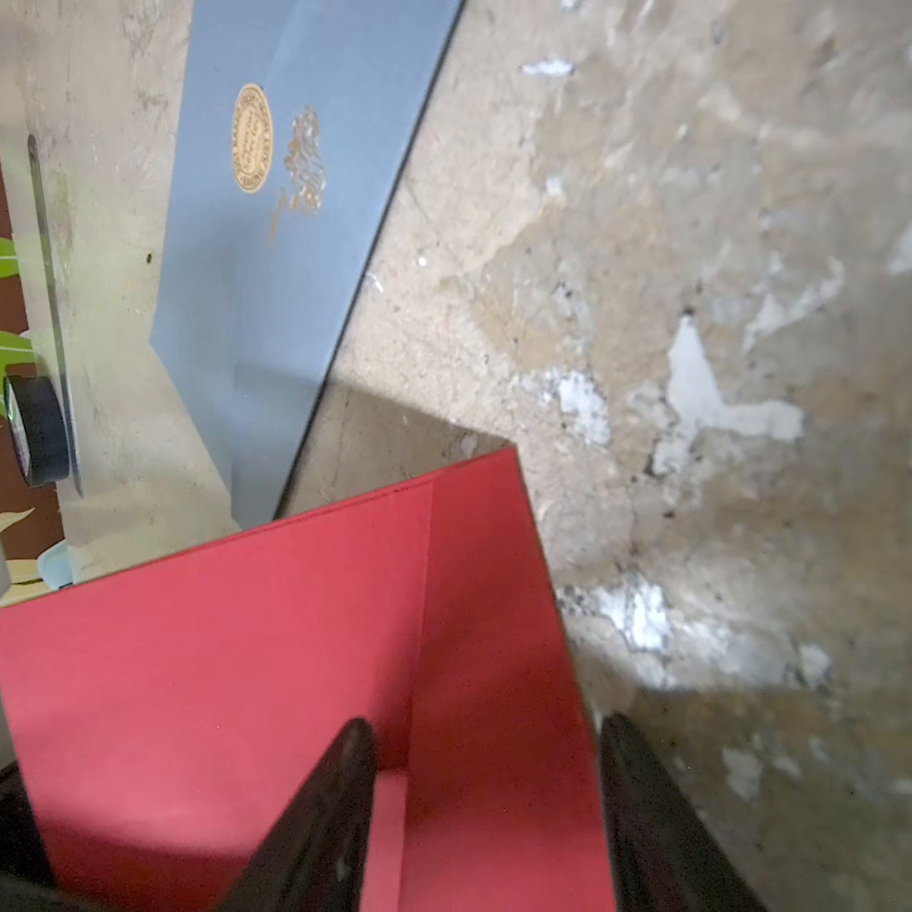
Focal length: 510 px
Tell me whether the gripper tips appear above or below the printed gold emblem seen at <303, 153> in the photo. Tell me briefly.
The gripper tips appear below the printed gold emblem seen at <303, 153> in the photo.
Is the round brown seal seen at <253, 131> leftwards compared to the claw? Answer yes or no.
Yes.
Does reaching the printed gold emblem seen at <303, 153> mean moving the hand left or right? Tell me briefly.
The printed gold emblem seen at <303, 153>? left.
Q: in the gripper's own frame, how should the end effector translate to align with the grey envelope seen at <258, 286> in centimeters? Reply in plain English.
6.9 centimeters left and 6.1 centimeters up to line up with the grey envelope seen at <258, 286>.
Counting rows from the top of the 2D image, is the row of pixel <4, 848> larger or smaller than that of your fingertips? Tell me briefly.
The row number is larger for pixel <4, 848>.
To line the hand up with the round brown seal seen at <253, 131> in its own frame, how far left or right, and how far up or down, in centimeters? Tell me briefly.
The gripper should go 6.5 centimeters left and 9.9 centimeters up.
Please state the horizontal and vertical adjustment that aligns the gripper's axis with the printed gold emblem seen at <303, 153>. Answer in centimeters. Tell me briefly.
Shift 4.7 centimeters left and 9.3 centimeters up.
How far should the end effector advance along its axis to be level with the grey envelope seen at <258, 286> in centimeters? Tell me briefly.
Around 9.5 centimeters to go.
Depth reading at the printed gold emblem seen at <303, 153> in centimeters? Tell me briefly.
I'd estimate 12.8 centimeters.
